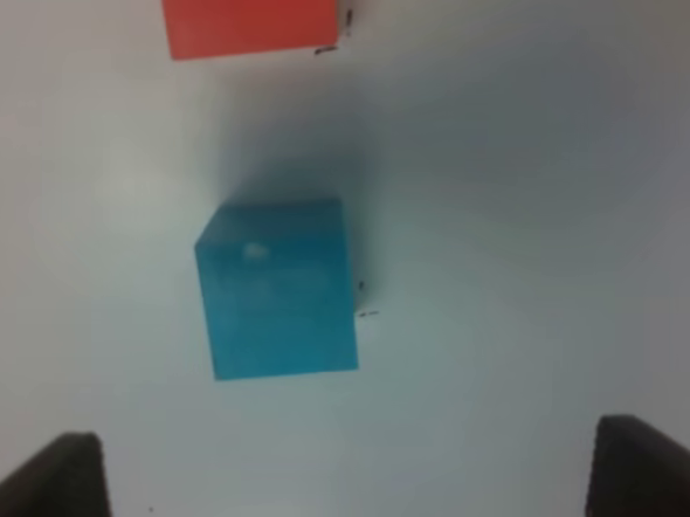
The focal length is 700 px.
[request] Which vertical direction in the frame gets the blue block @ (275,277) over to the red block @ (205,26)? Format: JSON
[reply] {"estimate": "up"}
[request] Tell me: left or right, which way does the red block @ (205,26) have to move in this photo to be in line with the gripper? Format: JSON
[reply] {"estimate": "right"}
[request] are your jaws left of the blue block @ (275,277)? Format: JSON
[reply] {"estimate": false}
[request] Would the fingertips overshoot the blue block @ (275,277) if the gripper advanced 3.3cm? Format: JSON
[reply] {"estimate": false}
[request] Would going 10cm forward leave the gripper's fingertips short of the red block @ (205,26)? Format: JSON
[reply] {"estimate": false}
